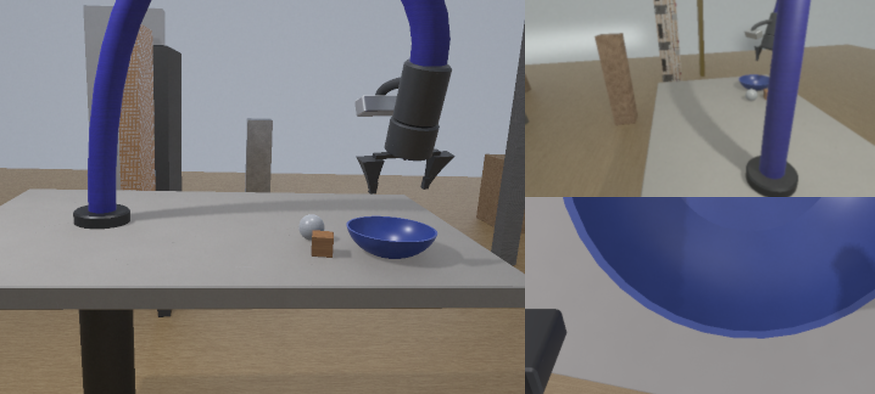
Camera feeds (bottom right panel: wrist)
The surface at column 546, row 226 appears at a camera distance of 20 cm.
Relative to the camera, the surface at column 580, row 257 sits at a depth of 21 cm.
The image puts the surface at column 802, row 214 at a depth of 19 cm.
In this image, the depth of the surface at column 707, row 312 is roughly 18 cm.
The camera is separated from the surface at column 721, row 263 by 19 cm.
